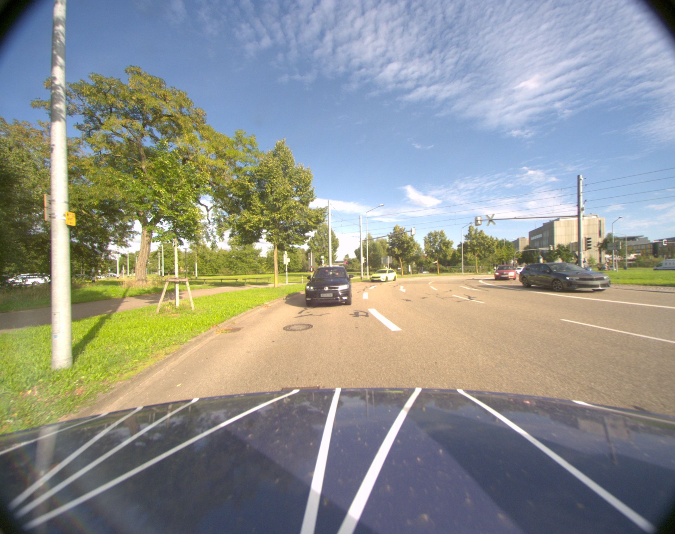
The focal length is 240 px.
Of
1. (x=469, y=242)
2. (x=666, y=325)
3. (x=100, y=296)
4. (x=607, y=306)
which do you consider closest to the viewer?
(x=666, y=325)

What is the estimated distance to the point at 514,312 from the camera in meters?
7.82

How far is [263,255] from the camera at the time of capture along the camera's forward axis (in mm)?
65146

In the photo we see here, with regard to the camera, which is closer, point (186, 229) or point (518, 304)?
point (186, 229)

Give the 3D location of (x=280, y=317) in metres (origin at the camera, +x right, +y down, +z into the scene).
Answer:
(-2.07, 1.69, 8.38)

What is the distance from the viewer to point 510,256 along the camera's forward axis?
67.7m

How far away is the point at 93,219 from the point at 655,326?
27.9m

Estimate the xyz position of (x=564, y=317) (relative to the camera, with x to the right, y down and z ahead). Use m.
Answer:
(6.62, 1.39, 6.94)

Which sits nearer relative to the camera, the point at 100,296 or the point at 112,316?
the point at 112,316

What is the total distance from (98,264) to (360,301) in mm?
24974

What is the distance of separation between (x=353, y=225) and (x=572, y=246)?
20.9 m

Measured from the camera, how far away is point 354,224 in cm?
2991

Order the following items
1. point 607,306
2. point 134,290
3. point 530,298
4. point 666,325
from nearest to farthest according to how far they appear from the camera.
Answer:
point 666,325 < point 607,306 < point 530,298 < point 134,290

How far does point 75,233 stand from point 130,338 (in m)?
22.5

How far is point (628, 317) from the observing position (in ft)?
22.0

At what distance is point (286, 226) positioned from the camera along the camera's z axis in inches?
805

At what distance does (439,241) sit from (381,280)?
2729 cm

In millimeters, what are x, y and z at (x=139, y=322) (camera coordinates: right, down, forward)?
(-6048, 1602, 7177)

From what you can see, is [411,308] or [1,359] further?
[411,308]

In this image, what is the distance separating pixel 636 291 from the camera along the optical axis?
11189mm

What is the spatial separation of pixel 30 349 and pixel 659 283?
2793 centimetres

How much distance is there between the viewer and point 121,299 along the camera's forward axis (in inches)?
510

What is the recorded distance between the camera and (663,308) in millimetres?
7506
